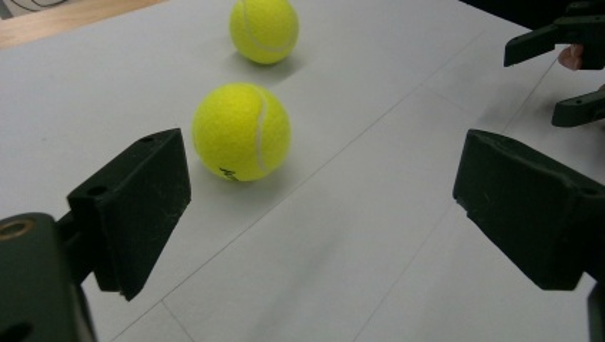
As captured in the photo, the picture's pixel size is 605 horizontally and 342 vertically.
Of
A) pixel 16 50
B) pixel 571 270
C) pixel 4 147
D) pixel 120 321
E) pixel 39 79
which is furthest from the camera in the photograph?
pixel 16 50

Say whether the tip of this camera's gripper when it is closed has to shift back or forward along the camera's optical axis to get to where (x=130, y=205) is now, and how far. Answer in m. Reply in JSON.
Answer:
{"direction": "back", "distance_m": 0.040}

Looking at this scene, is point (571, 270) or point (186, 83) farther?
point (186, 83)

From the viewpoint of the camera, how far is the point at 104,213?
62 millimetres

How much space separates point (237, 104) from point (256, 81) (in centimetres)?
12.5

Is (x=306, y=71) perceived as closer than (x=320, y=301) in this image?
No

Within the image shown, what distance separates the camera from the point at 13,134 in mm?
232

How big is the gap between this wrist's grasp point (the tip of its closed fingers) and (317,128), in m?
0.17

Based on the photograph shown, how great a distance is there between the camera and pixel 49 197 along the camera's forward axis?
8.02 inches

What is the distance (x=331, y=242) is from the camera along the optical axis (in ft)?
0.68

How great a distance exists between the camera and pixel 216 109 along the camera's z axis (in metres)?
0.18

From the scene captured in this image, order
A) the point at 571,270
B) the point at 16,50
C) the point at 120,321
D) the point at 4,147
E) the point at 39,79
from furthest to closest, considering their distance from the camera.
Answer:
the point at 16,50
the point at 39,79
the point at 4,147
the point at 120,321
the point at 571,270

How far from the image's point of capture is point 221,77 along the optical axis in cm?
29.8

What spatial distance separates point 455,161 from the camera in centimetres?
26.6

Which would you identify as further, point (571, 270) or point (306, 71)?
point (306, 71)

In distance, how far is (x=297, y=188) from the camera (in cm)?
22.9

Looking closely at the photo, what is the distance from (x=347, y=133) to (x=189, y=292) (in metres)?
0.17

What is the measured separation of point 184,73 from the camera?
29.7cm

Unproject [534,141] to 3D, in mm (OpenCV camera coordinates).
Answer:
(222, -28, 294)

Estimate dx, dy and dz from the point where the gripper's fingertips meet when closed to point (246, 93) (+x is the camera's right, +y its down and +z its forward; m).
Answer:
(-0.039, -0.043, 0.083)

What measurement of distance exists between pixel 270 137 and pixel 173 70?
0.554ft

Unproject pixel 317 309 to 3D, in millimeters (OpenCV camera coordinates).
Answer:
(9, 80, 179)

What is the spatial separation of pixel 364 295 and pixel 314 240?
4.6cm

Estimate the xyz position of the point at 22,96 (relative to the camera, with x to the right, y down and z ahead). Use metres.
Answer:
(-0.235, -0.063, 0.258)

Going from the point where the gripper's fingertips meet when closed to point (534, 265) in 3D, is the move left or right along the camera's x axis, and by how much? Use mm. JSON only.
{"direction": "right", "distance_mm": 49}

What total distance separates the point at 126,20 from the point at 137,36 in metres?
0.04

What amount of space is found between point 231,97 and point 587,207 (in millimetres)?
168
